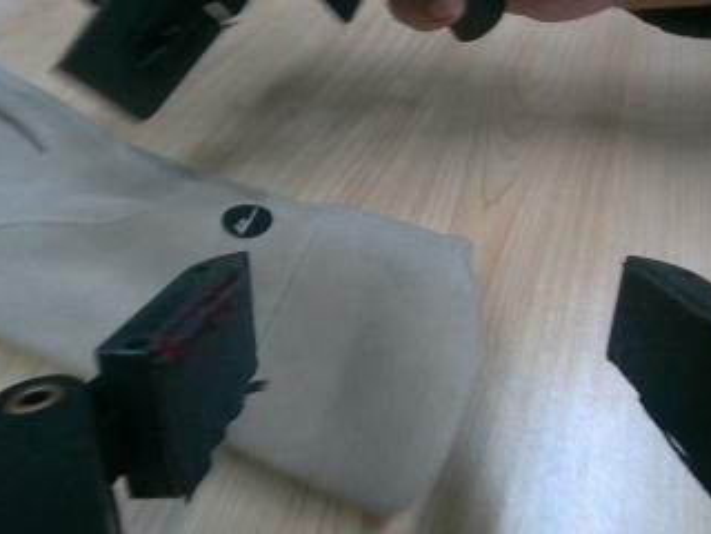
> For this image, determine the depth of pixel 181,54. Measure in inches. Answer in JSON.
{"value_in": 5.4}
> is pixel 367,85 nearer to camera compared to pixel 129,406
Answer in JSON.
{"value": false}
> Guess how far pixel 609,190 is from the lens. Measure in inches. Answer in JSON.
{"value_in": 7.8}
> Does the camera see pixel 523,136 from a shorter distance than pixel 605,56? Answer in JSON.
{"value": true}
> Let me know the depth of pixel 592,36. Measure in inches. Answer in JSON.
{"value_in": 10.7}
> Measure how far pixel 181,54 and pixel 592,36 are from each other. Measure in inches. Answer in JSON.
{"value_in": 9.5}
